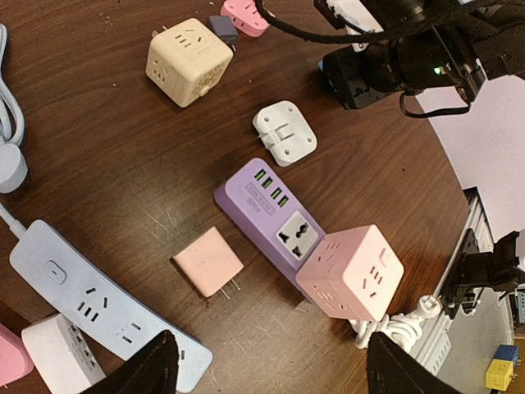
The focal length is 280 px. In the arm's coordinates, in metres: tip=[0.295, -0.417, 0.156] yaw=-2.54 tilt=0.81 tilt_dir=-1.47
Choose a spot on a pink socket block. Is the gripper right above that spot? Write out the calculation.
Pink socket block: pixel (350, 275)
Going straight down, the gripper lands at: (193, 306)
Gap right in the picture ≈ 0.091 m
Gap up in the picture ≈ 0.028 m
Picture right, in the arm's axes = (cos(yaw), sin(yaw)) = (cos(-2.54), sin(-2.54)) = (-0.824, -0.566)
Picture up, in the arm's axes = (-sin(yaw), cos(yaw)) = (0.566, -0.824)
Move = gap right · picture right + gap up · picture up = 0.091 · (-0.824, -0.566) + 0.028 · (0.566, -0.824) = (-0.059, -0.075) m
Goal = tip + move = (0.295, -0.417) + (-0.059, -0.075) = (0.236, -0.492) m
Distance to move = √((-0.059)² + (-0.075)²) = 0.095 m
Lined up (within 0.02 m)? 0.095 ≥ 0.02, so no
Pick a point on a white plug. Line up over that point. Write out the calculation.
White plug: pixel (285, 131)
Going straight down, the gripper lands at: (193, 306)
Gap right in the picture ≈ 0.078 m
Gap up in the picture ≈ 0.176 m
Picture right, in the arm's axes = (cos(yaw), sin(yaw)) = (cos(-2.54), sin(-2.54)) = (-0.824, -0.566)
Picture up, in the arm's axes = (-sin(yaw), cos(yaw)) = (0.566, -0.824)
Move = gap right · picture right + gap up · picture up = 0.078 · (-0.824, -0.566) + 0.176 · (0.566, -0.824) = (0.035, -0.189) m
Goal = tip + move = (0.295, -0.417) + (0.035, -0.189) = (0.330, -0.606) m
Distance to move = √(0.035² + (-0.189)²) = 0.192 m
Already lined up (within 0.02 m)? 0.192 ≥ 0.02, so no
